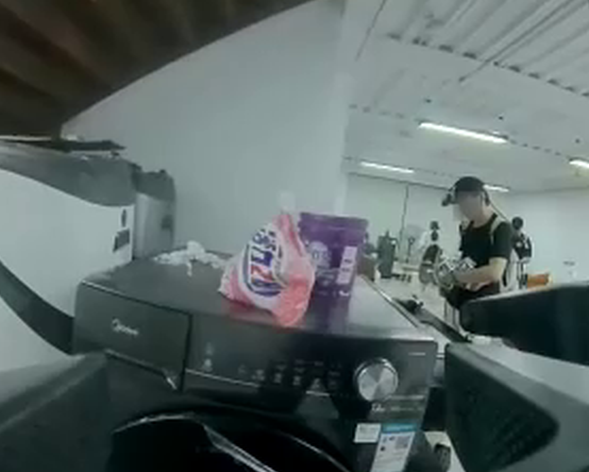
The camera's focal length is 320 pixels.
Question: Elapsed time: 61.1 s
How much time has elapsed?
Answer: 61.1 s

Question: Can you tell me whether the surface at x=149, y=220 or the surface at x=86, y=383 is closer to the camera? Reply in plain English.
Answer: The surface at x=86, y=383 is nearer.

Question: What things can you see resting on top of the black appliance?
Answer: A pink and white bag, a purple tub and some crumpled white material

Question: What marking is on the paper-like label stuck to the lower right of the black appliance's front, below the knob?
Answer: A blue band and small print

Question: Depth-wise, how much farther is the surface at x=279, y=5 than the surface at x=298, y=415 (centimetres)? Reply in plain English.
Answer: Looks like 121.8 centimetres.

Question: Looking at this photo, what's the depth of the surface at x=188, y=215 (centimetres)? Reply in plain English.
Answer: I'd say 180.5 centimetres.

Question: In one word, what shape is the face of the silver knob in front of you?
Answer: Round

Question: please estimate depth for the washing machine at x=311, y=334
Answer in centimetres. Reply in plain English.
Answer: Maybe 45.3 centimetres.

